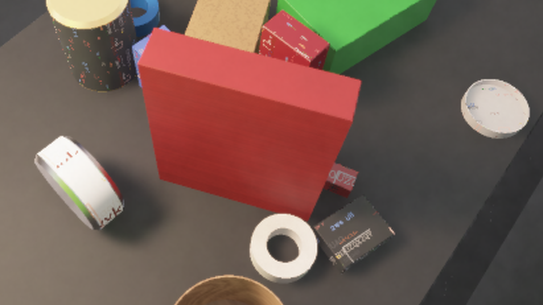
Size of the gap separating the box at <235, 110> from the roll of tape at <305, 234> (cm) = 0.5cm
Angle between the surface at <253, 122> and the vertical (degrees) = 0°
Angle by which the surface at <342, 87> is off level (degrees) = 0°
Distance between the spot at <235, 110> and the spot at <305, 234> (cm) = 16.6cm
